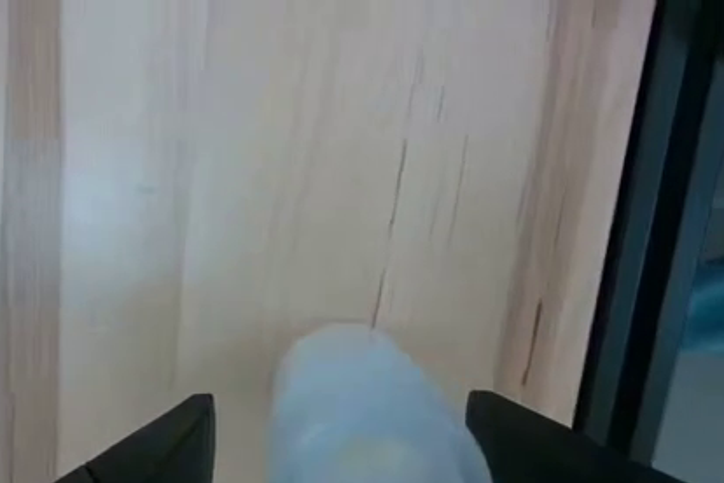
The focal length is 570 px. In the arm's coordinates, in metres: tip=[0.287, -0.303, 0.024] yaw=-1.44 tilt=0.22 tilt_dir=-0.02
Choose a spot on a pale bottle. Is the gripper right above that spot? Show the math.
Pale bottle: at (373, 464)
Where the gripper would land: (341, 419)
Gap right in the picture ≈ 0.001 m
Gap up in the picture ≈ 0.003 m
Picture right, in the arm's axes = (cos(yaw), sin(yaw)) = (cos(-1.44), sin(-1.44)) = (0.130, -0.991)
Picture up, in the arm's axes = (-sin(yaw), cos(yaw)) = (0.991, 0.130)
Move = gap right · picture right + gap up · picture up = 0.001 · (0.130, -0.991) + 0.003 · (0.991, 0.130) = (0.003, -0.001) m
Goal = tip + move = (0.287, -0.303) + (0.003, -0.001) = (0.290, -0.304) m
Distance to move = √(0.003² + (-0.001)²) = 0.003 m
Lined up (within 0.02 m)? 0.003 < 0.02, so yes
